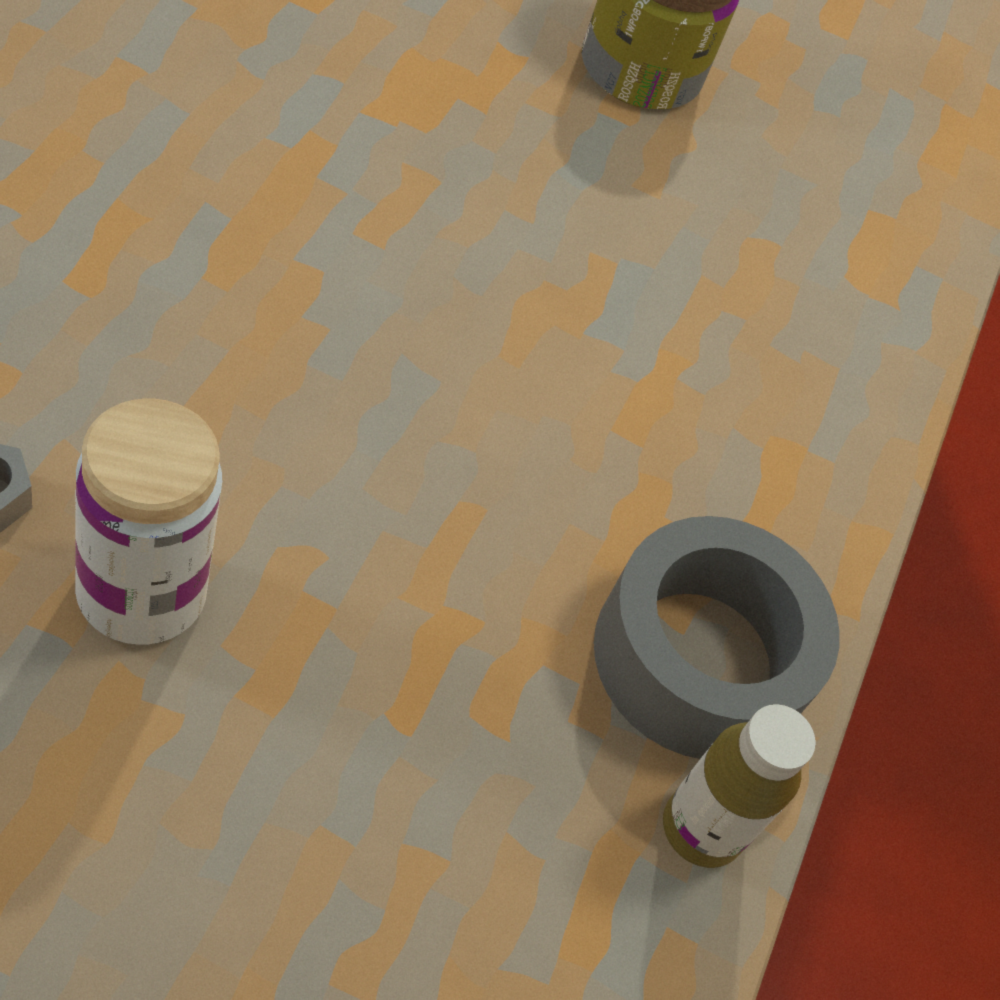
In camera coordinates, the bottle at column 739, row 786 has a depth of 710 millimeters.
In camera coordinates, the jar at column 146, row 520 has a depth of 678 millimeters.
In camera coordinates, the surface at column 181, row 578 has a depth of 726 millimeters.
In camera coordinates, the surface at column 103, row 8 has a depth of 994 millimeters.
